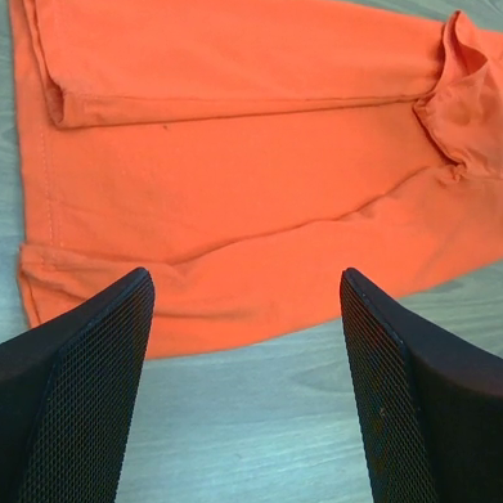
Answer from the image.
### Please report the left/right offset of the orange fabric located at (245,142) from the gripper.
left by 0.8 centimeters

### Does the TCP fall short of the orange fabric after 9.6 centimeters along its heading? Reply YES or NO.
YES

